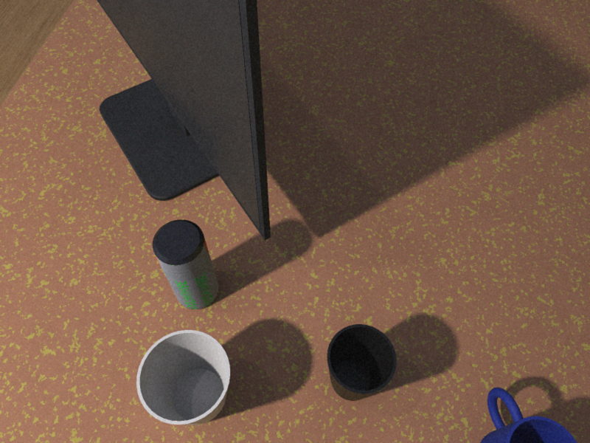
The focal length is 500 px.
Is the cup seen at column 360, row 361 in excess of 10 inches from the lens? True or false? True.
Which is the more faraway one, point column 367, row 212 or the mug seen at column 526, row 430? Point column 367, row 212 is farther.
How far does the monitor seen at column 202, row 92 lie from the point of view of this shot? Maybe 20 inches.
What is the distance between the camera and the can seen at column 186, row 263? The can seen at column 186, row 263 sits about 20 inches away.
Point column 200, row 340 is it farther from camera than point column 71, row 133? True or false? False.
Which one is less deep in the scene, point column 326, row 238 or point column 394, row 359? Should be point column 394, row 359.
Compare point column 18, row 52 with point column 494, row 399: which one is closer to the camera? The closer one is point column 494, row 399.
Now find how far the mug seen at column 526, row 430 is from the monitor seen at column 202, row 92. Roughly 19 inches in a straight line.
